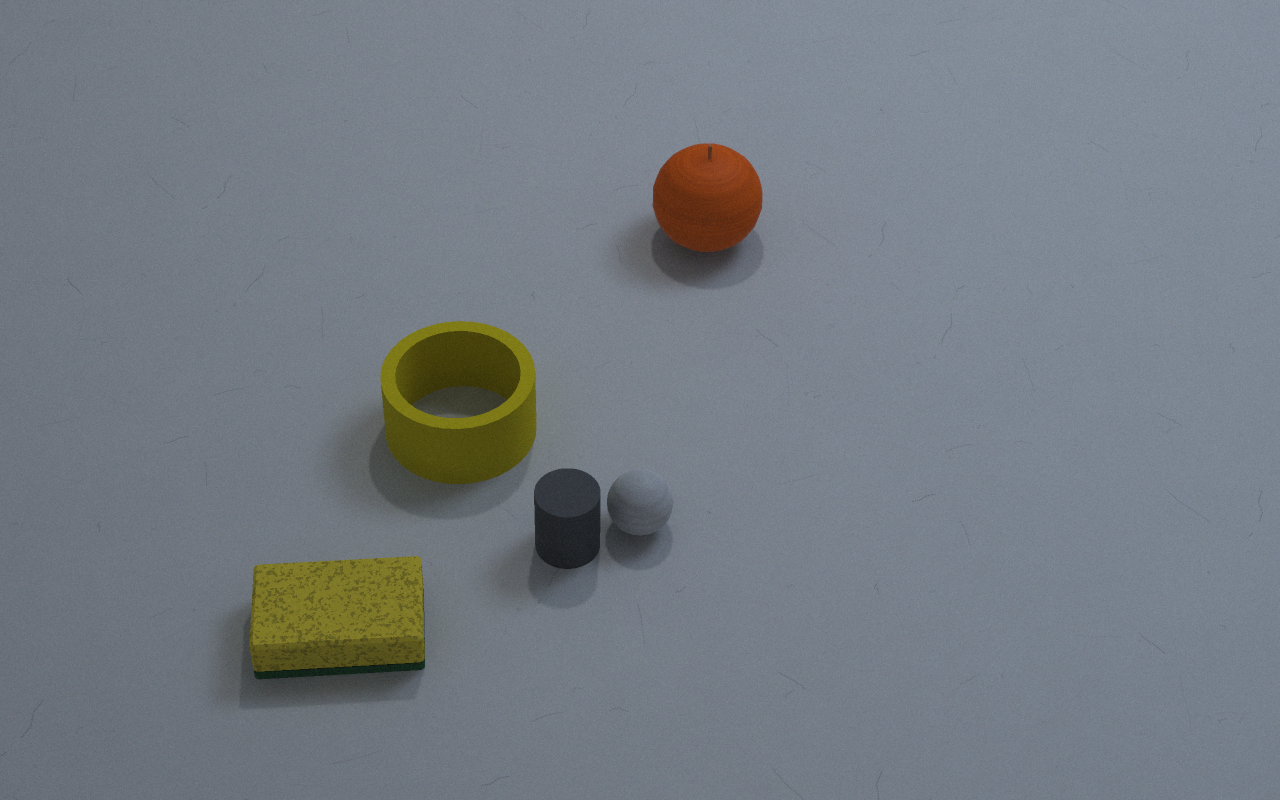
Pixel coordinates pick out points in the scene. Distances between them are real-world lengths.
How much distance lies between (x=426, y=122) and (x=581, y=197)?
5.56 inches

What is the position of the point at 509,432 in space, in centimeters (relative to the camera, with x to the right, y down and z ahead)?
(-7.8, 2.0, 125.8)

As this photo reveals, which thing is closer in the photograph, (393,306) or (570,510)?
(570,510)

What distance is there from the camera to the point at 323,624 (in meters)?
1.155

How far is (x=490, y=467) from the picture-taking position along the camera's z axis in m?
1.268

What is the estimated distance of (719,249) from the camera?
55.44 inches

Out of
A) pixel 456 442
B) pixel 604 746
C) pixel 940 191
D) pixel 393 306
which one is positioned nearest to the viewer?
pixel 604 746

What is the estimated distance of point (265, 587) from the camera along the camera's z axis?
1.173 metres

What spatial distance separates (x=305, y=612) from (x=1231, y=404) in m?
0.599

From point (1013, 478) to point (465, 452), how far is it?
1.099 ft

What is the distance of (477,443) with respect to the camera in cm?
124.9

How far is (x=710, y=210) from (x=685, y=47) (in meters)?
0.259

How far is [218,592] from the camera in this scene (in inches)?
47.55

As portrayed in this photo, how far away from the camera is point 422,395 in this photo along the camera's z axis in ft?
4.340

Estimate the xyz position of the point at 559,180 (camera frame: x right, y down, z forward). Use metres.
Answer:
(-0.057, -0.155, 1.479)

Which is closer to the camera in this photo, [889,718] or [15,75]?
[889,718]

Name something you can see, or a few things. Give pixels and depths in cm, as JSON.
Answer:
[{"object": "cylinder", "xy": [567, 518], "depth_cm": 119.4}]

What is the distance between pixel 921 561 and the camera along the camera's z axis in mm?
1235
